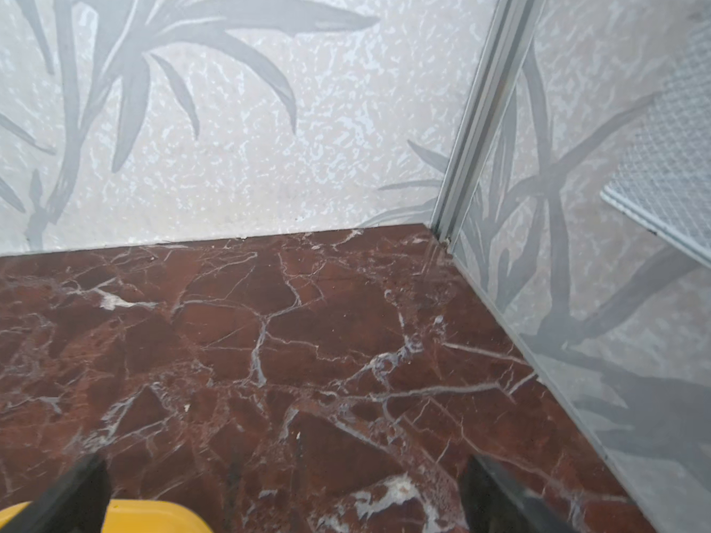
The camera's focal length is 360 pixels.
Is distance camera to pixel (248, 525) smaller than 52 cm? (Y/N)
Y.
For my depth test, please say which of pixel (456, 107) and pixel (533, 398) is the farther object. Tell me briefly.
Pixel (456, 107), it's more distant.
how far away is pixel (502, 172) from the camera in this shot
In centimetres, please. Tell me briefly.
It's about 50.5 cm away.
Roughly how far is pixel (502, 172) from pixel (456, 107) in the actual scene? In centimetres, please. Tell me briefly.
It's about 10.0 cm.
